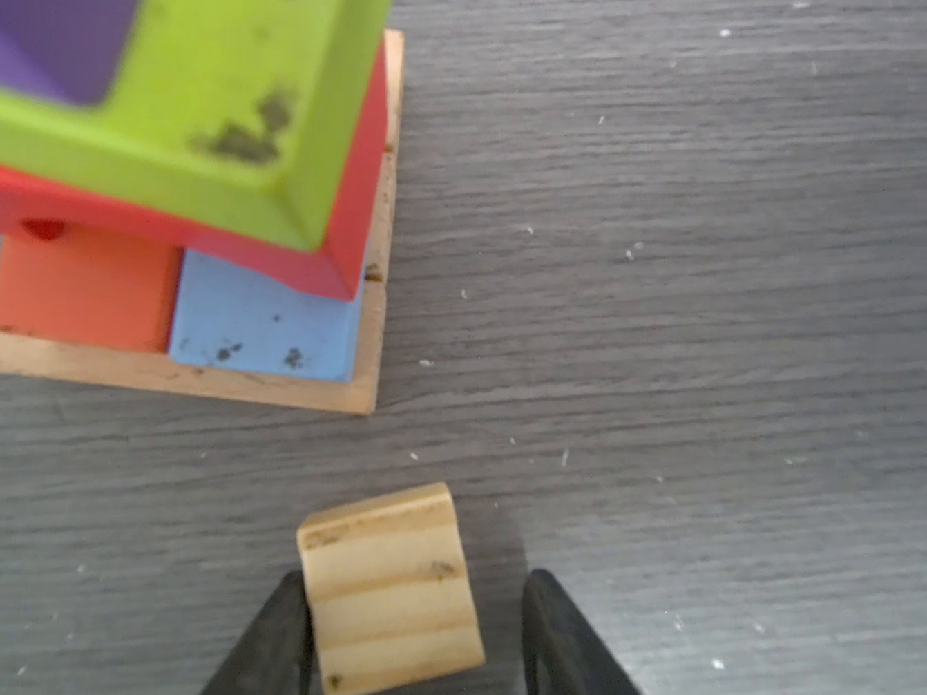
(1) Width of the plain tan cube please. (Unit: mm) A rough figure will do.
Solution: 29mm
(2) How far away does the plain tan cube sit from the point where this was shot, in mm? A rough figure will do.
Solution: 87mm
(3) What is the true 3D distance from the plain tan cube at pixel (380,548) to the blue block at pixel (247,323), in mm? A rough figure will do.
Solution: 46mm
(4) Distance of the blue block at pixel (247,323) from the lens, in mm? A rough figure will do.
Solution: 76mm
